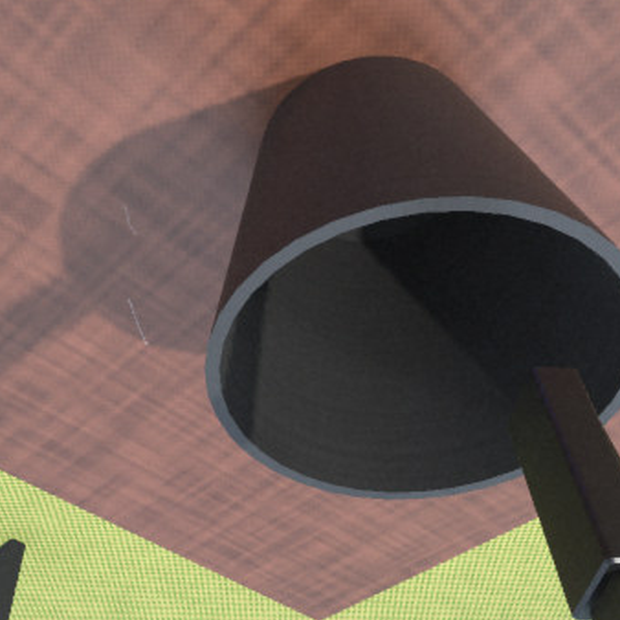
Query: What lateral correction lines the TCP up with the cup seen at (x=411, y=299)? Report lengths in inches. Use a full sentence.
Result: The lateral move that lines the hand up with the cup seen at (x=411, y=299) is 2.1 inches right.
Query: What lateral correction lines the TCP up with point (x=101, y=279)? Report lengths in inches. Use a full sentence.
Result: The lateral move that lines the hand up with point (x=101, y=279) is 1.6 inches left.
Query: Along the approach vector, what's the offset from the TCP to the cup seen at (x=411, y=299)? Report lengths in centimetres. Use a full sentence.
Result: The forward offset of the cup seen at (x=411, y=299) from the gripper's fingertips along the gripper's pointing direction is 8.0 centimetres.
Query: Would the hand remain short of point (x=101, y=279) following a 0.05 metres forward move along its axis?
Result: yes
